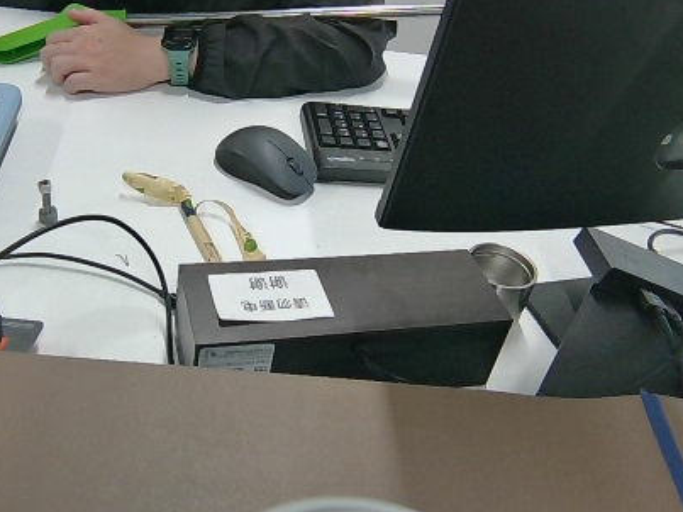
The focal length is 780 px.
Query: Estimate, in the real 3D scene, the distance from the spot at pixel column 346, row 166 to the spot at pixel column 651, row 363. Use cm.
Result: 33.1
Query: Estimate, in the real 3D scene, the distance from the spot at pixel column 268, row 316 to the spot at pixel column 488, row 455. Use cm.
Result: 17.2
Query: Estimate, in the real 3D scene, the distance from the spot at pixel column 263, row 24 to the spot at pixel column 112, row 411. Use cm.
Result: 58.6
Query: How far into the scene is the spot at pixel column 488, row 455, counting from the camera? Use cm.
Result: 42.2
Query: Estimate the extra distance from the camera to the spot at pixel column 263, row 24 compared with the spot at pixel column 268, row 316. Use cm.
Result: 35.0
Query: How much distance separates the camera from the spot at pixel column 346, row 166? Use cm.
Result: 78.3
Query: Which one is farther, camera-wise: the spot at pixel column 651, row 363 or the spot at pixel column 112, row 411?
Result: spot at pixel column 651, row 363
